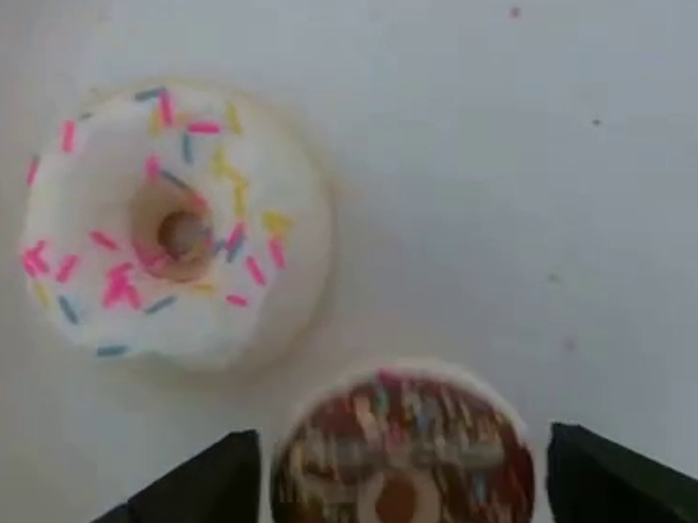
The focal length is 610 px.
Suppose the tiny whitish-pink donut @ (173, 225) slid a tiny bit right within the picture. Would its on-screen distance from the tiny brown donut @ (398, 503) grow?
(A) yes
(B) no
(B)
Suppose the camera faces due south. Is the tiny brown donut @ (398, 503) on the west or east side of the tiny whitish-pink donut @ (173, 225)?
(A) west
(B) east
(A)
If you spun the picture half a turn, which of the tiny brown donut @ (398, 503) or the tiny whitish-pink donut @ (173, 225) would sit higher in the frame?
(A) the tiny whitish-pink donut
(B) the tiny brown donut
(B)
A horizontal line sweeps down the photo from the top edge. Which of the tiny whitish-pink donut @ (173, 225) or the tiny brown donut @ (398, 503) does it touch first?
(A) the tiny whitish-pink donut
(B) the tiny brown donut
(A)
